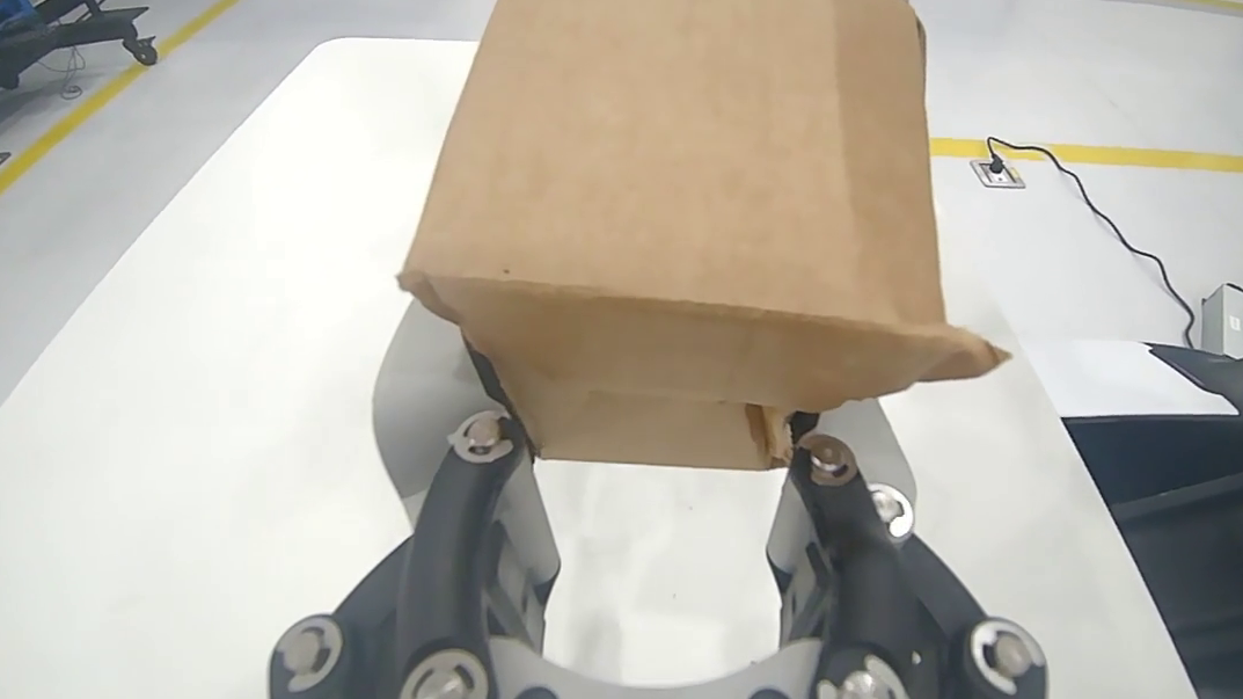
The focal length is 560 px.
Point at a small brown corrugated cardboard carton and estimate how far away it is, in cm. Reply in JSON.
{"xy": [679, 215], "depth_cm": 7.4}
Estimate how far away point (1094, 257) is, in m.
1.327
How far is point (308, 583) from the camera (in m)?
0.233
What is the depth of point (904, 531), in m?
0.086
